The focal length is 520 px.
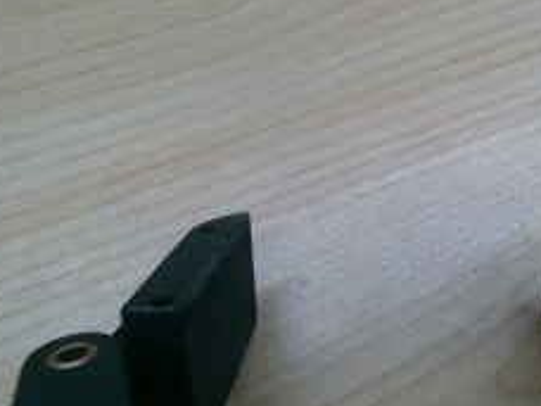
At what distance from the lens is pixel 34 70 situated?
157 mm

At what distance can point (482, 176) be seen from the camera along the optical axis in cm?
11.9

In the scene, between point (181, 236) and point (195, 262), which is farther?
point (181, 236)

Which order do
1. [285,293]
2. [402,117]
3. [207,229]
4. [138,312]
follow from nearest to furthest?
[138,312]
[207,229]
[285,293]
[402,117]

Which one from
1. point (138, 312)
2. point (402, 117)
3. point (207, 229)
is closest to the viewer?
point (138, 312)

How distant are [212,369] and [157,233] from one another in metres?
0.055

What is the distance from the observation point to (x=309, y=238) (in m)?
0.117

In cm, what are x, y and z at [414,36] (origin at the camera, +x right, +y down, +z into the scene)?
(4.2, -4.8, 14.7)

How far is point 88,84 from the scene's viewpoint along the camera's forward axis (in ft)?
0.496

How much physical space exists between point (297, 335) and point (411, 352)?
23mm

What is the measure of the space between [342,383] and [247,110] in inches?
2.94

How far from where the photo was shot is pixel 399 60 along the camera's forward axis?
0.143 meters

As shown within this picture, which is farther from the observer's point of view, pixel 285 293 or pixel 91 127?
pixel 91 127

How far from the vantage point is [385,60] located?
14.3cm

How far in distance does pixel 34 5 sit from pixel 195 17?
0.050 metres

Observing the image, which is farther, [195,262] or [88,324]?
[88,324]

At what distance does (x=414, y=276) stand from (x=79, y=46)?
116mm

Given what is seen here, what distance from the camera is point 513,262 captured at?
0.106 meters

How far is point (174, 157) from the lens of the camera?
0.439 ft

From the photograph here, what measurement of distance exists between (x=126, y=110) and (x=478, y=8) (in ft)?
0.348

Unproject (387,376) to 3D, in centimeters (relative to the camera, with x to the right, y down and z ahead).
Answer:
(2.3, 3.4, 9.8)

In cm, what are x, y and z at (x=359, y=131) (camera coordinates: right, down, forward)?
(2.3, -1.8, 13.1)

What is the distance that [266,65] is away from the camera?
0.147 metres
